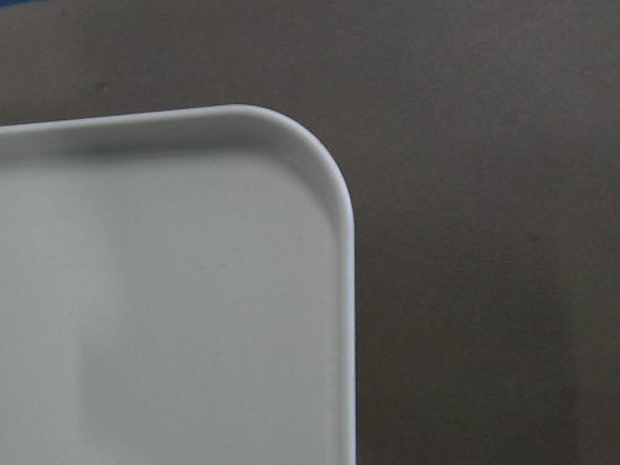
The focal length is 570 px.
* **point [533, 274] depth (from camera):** 0.186 meters.
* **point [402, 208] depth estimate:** 0.196 meters.
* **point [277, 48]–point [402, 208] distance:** 0.074 meters.
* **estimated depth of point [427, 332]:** 0.192 meters.
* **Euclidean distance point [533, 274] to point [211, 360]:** 0.108 meters.
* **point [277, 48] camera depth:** 0.209 meters.
